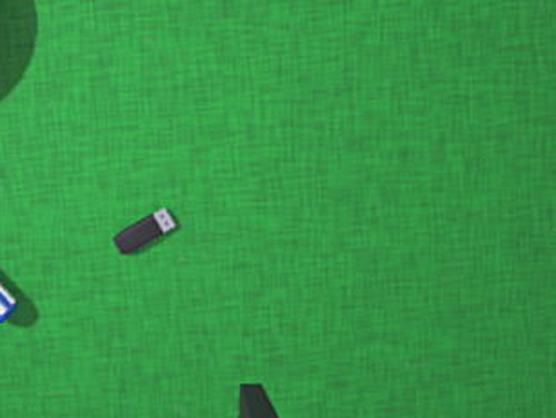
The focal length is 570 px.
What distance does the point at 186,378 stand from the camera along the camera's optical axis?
0.403m

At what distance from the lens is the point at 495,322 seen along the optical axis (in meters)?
0.440

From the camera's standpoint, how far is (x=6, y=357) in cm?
37.5

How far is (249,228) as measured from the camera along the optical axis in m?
0.393

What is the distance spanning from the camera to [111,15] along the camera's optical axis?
0.351m

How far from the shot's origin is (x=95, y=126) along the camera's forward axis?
1.183ft

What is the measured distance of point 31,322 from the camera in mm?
374

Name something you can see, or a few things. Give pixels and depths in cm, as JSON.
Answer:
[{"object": "plug", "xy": [142, 231], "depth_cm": 37.1}]

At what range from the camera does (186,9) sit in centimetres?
36.0

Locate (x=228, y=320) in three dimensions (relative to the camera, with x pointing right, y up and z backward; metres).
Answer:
(-0.038, -0.078, -0.402)
